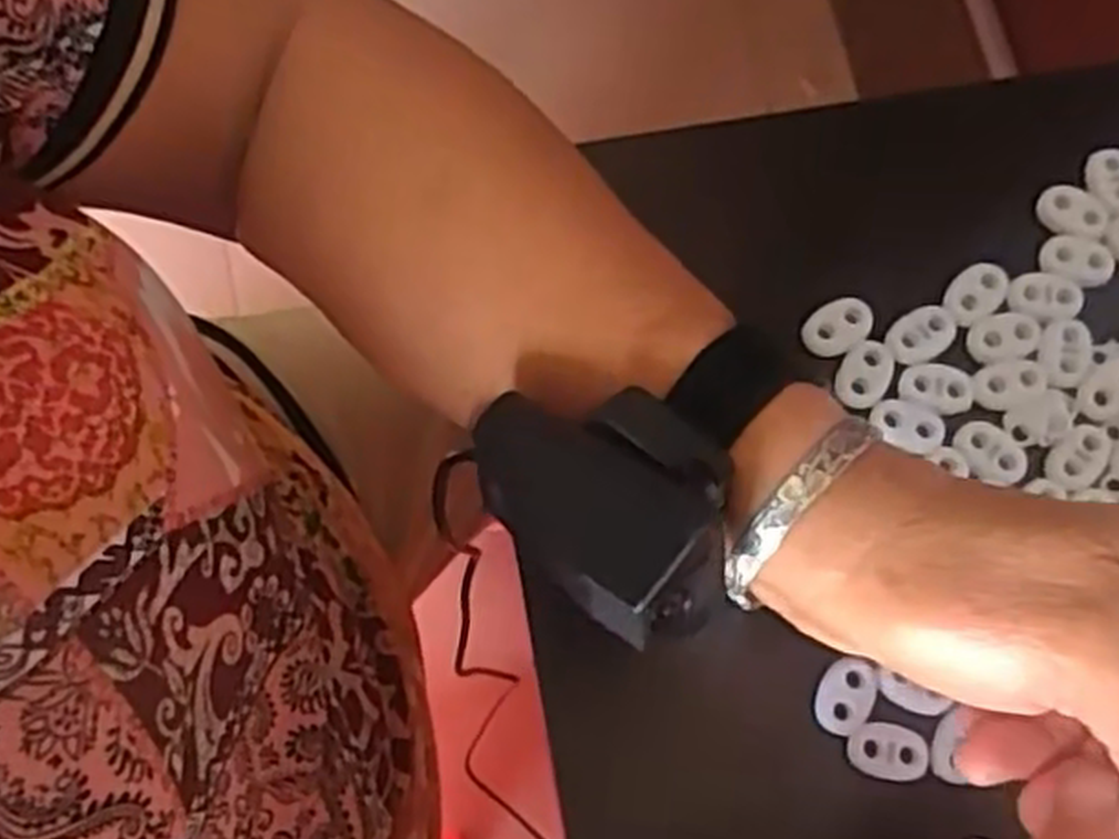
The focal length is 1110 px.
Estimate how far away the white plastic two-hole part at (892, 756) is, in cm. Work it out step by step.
Edge pixels: (846, 752), (929, 752)
True span: about 2.4 cm
Span in the image = 929 - 846 = 83 px
Distance from the camera = focal length * true span / span in the image = 1110 * 2.4 / 83 = 32.1 cm
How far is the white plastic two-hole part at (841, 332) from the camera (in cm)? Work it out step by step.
Edge pixels: (801, 327), (873, 327)
True span: about 2.2 cm
Span in the image = 873 - 801 = 72 px
Distance from the camera = focal length * true span / span in the image = 1110 * 2.2 / 72 = 33.9 cm
